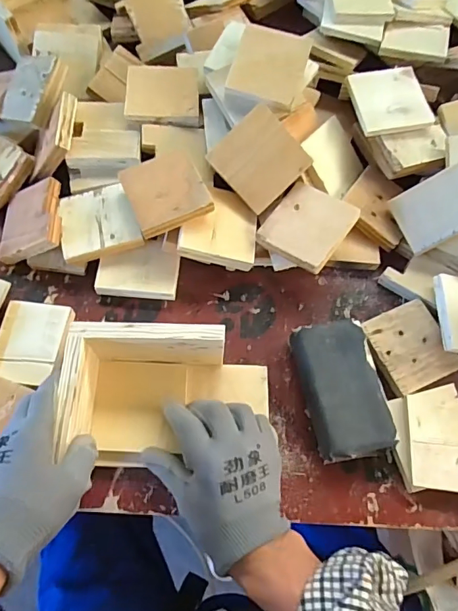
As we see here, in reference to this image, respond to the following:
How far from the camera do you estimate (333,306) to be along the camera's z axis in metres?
0.536

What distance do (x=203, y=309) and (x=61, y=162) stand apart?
24.6 centimetres

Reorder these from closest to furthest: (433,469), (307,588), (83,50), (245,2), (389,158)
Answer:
(307,588)
(433,469)
(389,158)
(83,50)
(245,2)

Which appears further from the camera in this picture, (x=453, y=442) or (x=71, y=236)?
(x=71, y=236)

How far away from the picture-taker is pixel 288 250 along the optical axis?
502 millimetres

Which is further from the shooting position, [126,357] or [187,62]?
[187,62]

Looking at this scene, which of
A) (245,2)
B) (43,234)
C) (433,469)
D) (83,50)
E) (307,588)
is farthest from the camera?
(245,2)

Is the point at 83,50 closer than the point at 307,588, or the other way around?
the point at 307,588

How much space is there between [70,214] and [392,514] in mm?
471

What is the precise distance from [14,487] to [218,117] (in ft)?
1.492

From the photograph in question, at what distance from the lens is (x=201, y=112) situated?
56.3 cm

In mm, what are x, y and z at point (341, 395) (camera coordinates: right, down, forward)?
(113, 90, 455)

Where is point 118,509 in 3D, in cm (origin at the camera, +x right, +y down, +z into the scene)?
(-10.6, 19.6, 43.7)

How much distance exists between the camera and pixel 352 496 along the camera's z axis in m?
0.454

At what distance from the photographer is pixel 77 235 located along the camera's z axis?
0.518 m

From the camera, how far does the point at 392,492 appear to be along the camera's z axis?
457 millimetres

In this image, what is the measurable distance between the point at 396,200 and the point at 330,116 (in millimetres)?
148

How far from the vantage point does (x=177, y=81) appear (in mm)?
573

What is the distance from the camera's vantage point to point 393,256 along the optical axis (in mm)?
552

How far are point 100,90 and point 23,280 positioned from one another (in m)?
0.273

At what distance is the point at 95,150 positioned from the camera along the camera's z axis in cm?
54.4

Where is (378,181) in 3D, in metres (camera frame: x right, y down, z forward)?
(0.188, -0.156, 0.573)

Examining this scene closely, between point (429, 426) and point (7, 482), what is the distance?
386 mm
